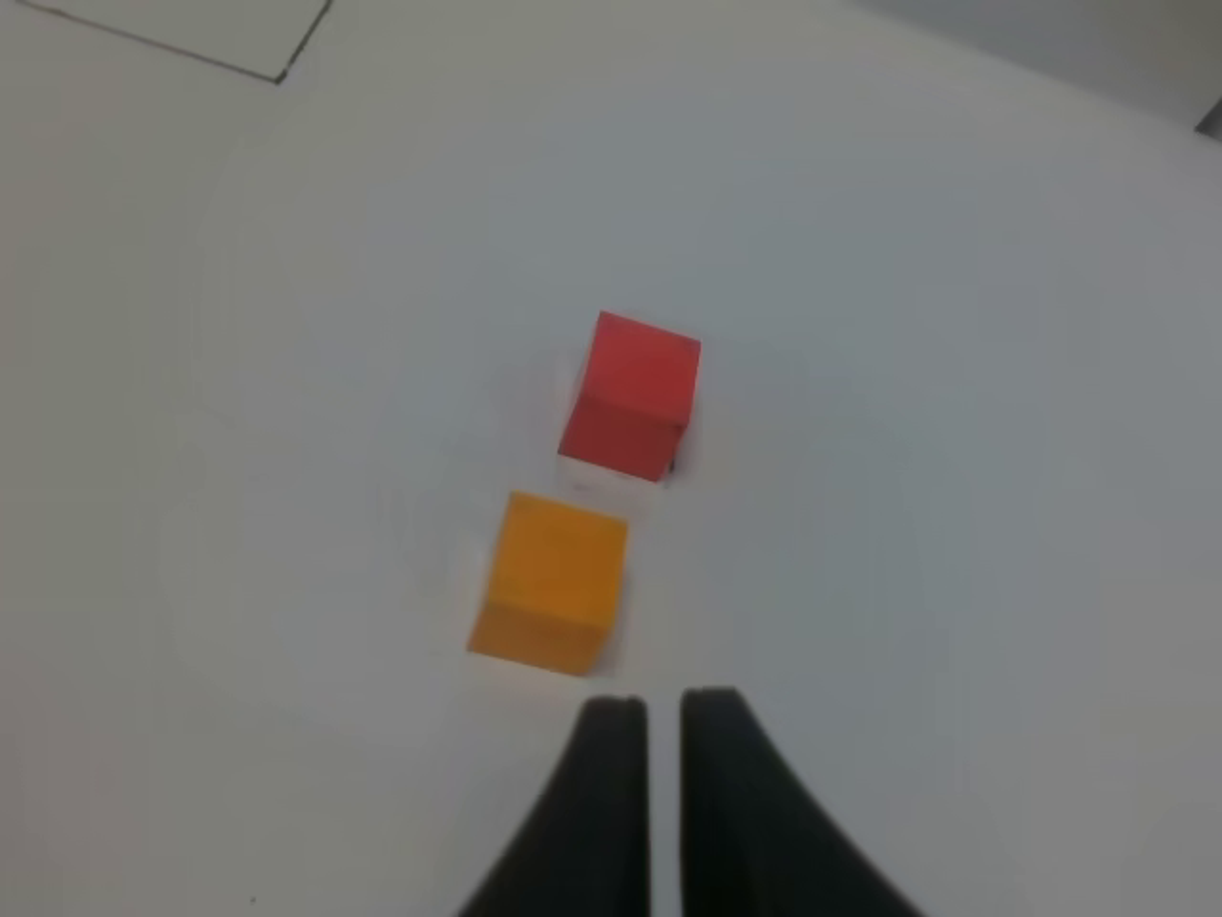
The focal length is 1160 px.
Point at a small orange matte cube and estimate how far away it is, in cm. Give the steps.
Location: (558, 568)
Edge pixels: (533, 663), (575, 509)
Apparent size = √((575 - 533)² + (663 - 509)²) = 160 px
True size ≈ 5.2 cm
Depth = focal length × true size / apparent size = 1160 × 5.2 / 160 = 37.7 cm
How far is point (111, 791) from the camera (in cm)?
32.3
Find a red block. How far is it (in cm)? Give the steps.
Location: (631, 419)
Edge pixels: (614, 468), (656, 327)
Apparent size = √((656 - 614)² + (468 - 327)²) = 147 px
True size ≈ 5.4 cm
Depth = focal length × true size / apparent size = 1160 × 5.4 / 147 = 42.6 cm
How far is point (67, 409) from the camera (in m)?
0.39
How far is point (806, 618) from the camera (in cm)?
41.9
